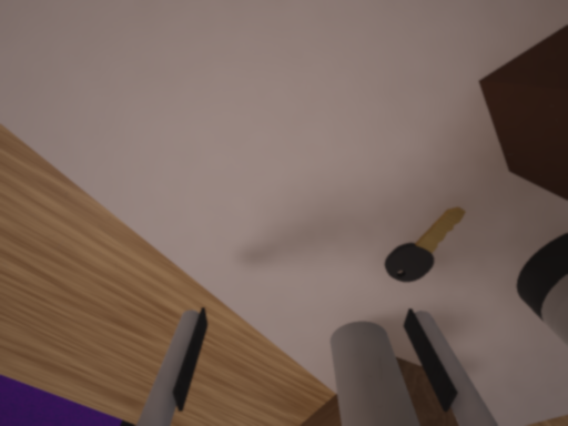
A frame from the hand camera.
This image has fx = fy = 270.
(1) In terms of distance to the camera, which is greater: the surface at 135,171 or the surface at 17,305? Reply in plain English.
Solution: Comparing the surface at 135,171 with the surface at 17,305, the object at greater depth is the surface at 17,305.
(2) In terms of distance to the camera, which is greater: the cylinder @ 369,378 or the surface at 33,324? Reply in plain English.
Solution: Comparing the cylinder @ 369,378 with the surface at 33,324, the object at greater depth is the surface at 33,324.
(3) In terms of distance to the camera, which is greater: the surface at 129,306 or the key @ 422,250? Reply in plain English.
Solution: Comparing the surface at 129,306 with the key @ 422,250, the object at greater depth is the surface at 129,306.
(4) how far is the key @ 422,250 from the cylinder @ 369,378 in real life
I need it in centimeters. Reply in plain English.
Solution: The cylinder @ 369,378 and the key @ 422,250 sit about 6.2 cm from each other.
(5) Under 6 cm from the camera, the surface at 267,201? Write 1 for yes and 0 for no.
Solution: 0
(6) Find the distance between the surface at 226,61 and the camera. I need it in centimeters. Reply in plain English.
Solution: The surface at 226,61 appears at a camera distance of 8.6 cm.
